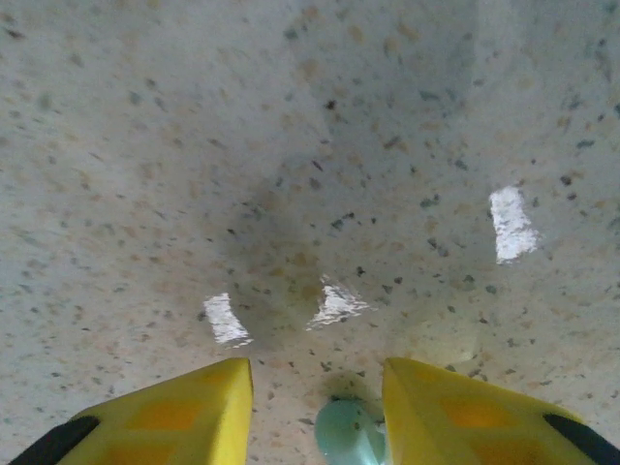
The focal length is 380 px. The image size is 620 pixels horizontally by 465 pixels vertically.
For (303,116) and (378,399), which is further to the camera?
(378,399)

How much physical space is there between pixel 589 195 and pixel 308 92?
5.5cm

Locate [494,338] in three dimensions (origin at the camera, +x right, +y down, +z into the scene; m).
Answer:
(0.041, 0.023, 0.085)

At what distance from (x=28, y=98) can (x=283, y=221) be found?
2.31 inches

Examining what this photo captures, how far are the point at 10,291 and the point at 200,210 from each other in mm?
66

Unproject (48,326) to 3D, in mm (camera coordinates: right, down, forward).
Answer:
(-75, 26, 107)

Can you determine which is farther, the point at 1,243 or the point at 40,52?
the point at 1,243

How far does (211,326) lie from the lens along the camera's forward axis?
0.097 m

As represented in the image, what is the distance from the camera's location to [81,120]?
7.8 cm

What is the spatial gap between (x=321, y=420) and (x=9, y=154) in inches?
3.85

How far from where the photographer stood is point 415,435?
66 mm

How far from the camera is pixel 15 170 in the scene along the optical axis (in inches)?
3.39

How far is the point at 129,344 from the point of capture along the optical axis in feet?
0.345

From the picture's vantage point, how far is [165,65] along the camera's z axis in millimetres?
71

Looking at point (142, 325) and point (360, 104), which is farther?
point (142, 325)

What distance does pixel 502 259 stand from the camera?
0.252ft

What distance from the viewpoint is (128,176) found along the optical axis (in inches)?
3.23

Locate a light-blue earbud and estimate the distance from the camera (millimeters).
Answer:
[347,434], 92 millimeters
